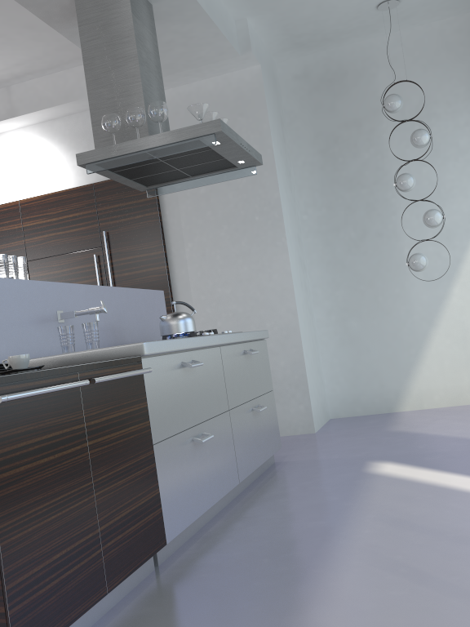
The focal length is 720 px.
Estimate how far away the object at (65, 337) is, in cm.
316.6
